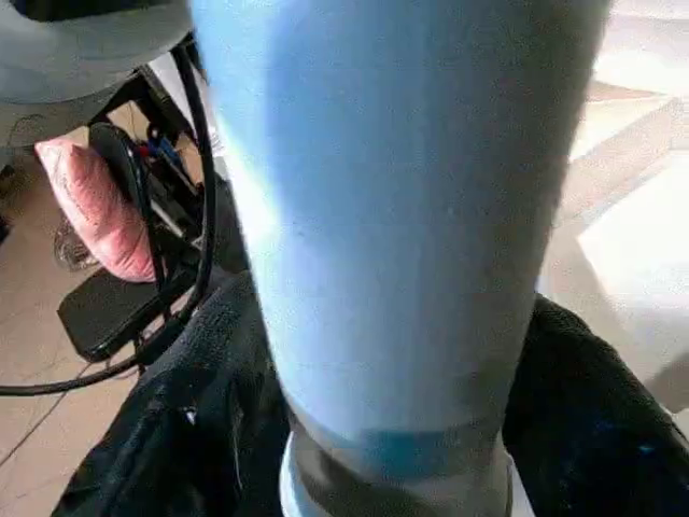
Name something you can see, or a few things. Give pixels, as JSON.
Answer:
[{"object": "leg", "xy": [398, 215]}]

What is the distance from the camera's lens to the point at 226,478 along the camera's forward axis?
0.065 meters

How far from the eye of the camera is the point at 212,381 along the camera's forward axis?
6.5 cm
